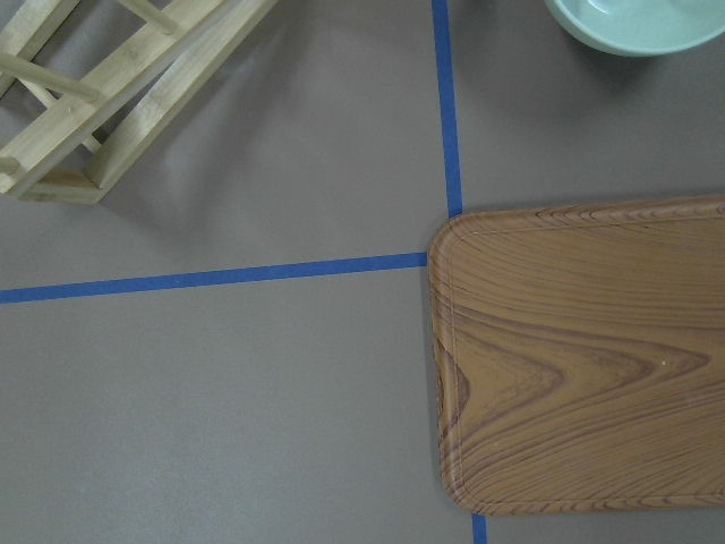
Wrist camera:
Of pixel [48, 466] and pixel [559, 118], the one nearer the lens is pixel [559, 118].
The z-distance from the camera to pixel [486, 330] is 36.4 cm.
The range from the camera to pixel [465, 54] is 35.5 cm.
